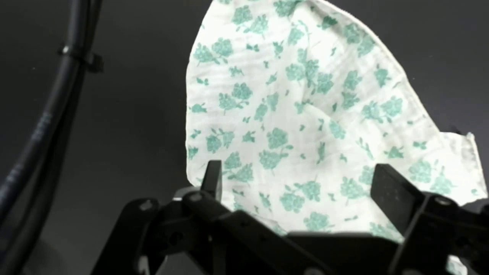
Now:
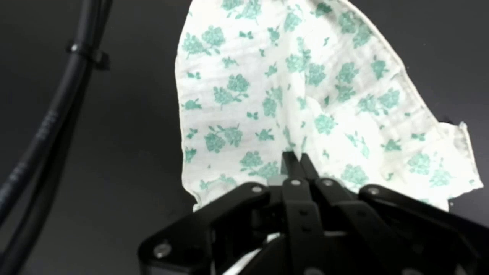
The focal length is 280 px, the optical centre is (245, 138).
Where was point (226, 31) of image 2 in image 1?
[234, 43]
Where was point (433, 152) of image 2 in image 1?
[434, 160]
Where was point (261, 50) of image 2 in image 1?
[265, 62]
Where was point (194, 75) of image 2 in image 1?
[203, 81]
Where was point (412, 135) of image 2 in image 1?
[414, 143]
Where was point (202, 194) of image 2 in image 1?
hidden
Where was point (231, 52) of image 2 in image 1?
[238, 62]
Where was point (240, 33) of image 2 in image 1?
[247, 46]
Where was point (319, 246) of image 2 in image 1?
on the gripper
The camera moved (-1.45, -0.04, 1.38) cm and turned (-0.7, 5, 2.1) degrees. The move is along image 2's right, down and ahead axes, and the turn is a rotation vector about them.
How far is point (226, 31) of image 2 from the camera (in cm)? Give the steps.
Same point in image 1: (234, 43)
Lens distortion: small
Corrected for the turn = (234, 43) rotated by (0.7, -5, -2.1) degrees = (206, 39)
Disparity in x = 206 - 226 = -20 px
Pixels from centre = 206 - 245 = -39 px
Depth = (focal length · move right - pixels from centre · move ahead) / disparity = (280 · (-1.45) - (-39) · 1.38) / (-20) = (-406 - (-53.82)) / (-20) = -352.18 / (-20) = 17.6 cm
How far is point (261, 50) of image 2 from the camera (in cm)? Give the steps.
Same point in image 1: (265, 62)
Lens distortion: small
Corrected for the turn = (265, 62) rotated by (0.7, -5, -2.1) degrees = (238, 58)
Disparity in x = 238 - 261 = -23 px
Pixels from centre = 238 - 245 = -7 px
Depth = (focal length · move right - pixels from centre · move ahead) / disparity = (280 · (-1.45) - (-7) · 1.38) / (-23) = (-406 - (-9.66)) / (-23) = -396.34 / (-23) = 17.2 cm
